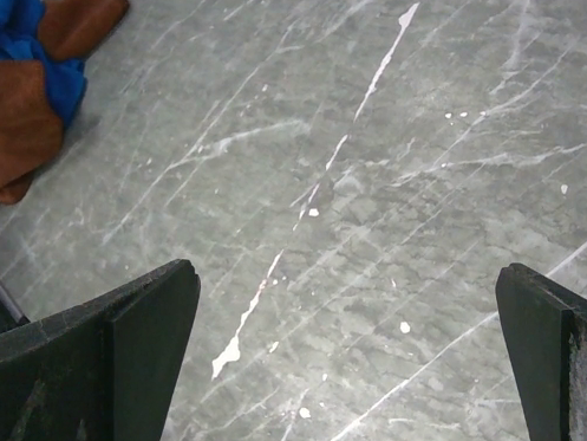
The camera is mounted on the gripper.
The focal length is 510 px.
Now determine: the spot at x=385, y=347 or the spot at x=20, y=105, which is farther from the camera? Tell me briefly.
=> I'd go with the spot at x=20, y=105.
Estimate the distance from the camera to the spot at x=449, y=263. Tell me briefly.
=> Depth: 31.7cm.
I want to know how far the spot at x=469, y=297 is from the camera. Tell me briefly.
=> 30.5cm, roughly.
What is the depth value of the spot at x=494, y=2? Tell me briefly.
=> It's roughly 33.5cm from the lens.
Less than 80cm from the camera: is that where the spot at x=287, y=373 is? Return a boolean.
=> true
